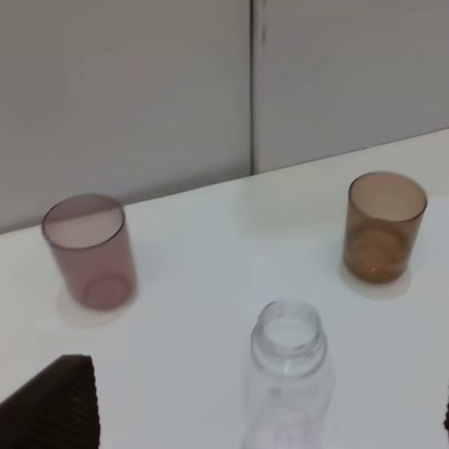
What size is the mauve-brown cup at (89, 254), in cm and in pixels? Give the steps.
Physical span ~ 10.3 cm
Endpoints: (78, 196), (100, 310)
Span in pixels = sqrt((100 - 78)**2 + (310 - 196)**2) = 116 px
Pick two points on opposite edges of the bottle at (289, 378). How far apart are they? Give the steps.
Physical span ~ 7.3 cm
Endpoints: (244, 377), (334, 379)
Span in pixels = sqrt((334 - 244)**2 + (379 - 377)**2) = 90 px
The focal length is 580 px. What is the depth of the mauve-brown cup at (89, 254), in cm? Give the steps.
Distance = focal length * physical span / span in pixels = 580 * 10.3 / 116 = 51.5 cm
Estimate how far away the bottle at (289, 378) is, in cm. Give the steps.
Distance = focal length * physical span / span in pixels = 580 * 7.3 / 90 = 47.0 cm
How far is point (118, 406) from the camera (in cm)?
45.8
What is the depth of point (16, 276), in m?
0.557
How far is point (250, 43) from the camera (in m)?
0.575
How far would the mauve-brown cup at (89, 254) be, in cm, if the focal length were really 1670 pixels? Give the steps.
Distance = focal length * physical span / span in pixels = 1670 * 10.3 / 116 = 148.3 cm
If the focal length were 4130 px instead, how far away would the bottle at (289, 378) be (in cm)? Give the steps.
Distance = focal length * physical span / span in pixels = 4130 * 7.3 / 90 = 335.0 cm
